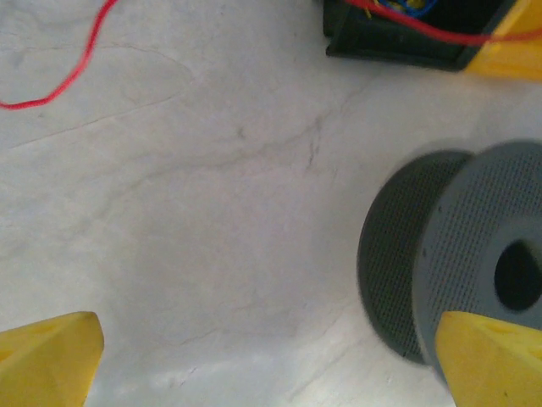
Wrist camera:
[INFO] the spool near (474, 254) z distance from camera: 9 inches
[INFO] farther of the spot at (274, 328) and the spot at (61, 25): The spot at (274, 328)
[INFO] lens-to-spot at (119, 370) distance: 9 inches
